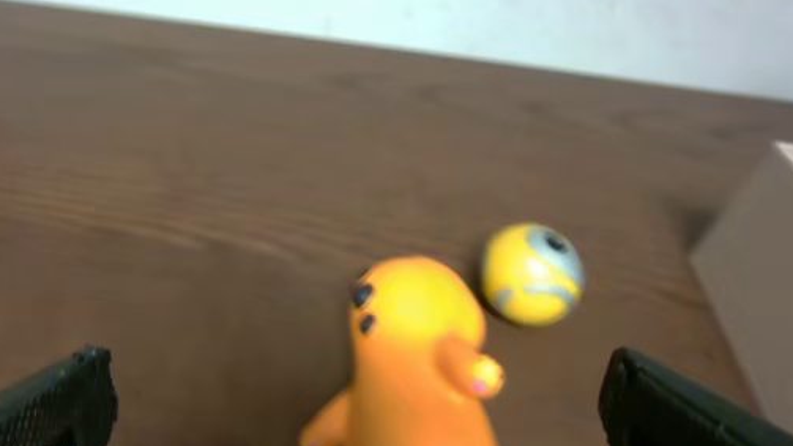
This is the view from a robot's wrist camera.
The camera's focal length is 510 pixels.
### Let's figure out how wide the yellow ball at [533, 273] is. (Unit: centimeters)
5 cm

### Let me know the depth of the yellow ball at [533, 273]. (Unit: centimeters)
28 cm from the camera.

